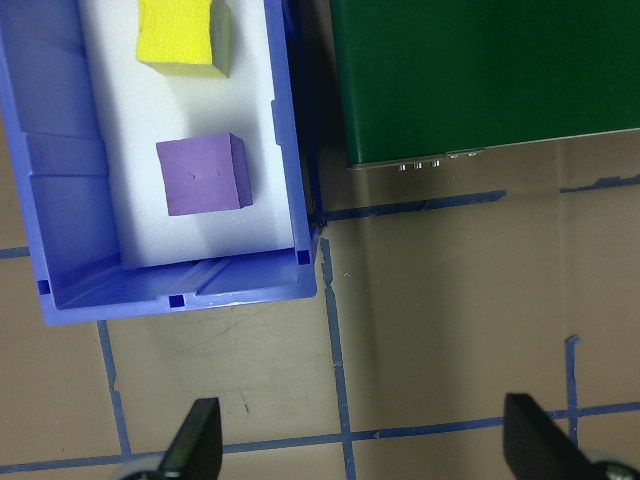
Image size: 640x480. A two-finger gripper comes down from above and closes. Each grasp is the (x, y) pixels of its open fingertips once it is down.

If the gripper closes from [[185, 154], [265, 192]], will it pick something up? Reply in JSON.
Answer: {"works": false, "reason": "finger_hits_object"}

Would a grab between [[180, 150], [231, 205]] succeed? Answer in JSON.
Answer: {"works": false, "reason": "too_narrow"}

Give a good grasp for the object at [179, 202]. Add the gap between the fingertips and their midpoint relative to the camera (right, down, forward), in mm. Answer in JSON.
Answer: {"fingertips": [[204, 131], [215, 218]], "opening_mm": 74, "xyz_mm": [-97, -56, 396]}

